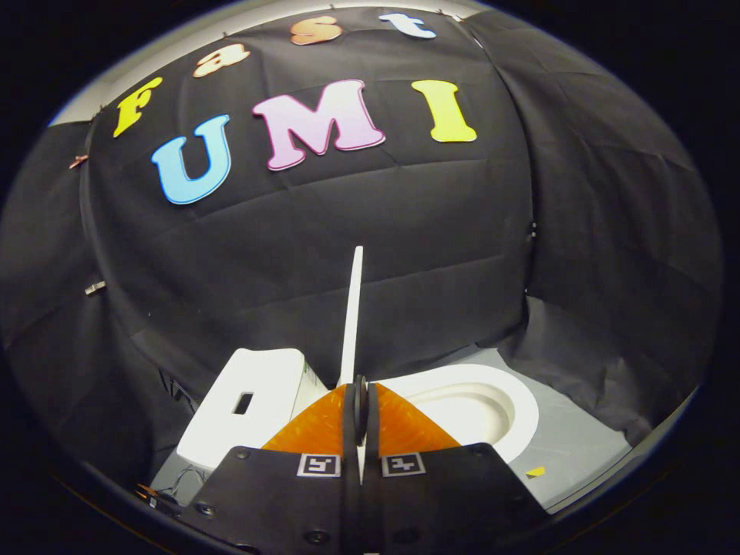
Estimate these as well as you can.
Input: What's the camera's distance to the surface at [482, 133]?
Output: 66.3 centimeters
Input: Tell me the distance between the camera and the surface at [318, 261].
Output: 80.9 centimeters
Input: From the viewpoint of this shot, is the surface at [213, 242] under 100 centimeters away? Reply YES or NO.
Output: YES
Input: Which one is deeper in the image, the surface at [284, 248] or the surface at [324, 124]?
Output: the surface at [284, 248]
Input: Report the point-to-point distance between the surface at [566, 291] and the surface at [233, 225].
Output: 126.1 centimeters
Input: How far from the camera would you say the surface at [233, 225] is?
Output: 70.1 centimeters
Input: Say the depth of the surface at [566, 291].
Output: 76.5 centimeters
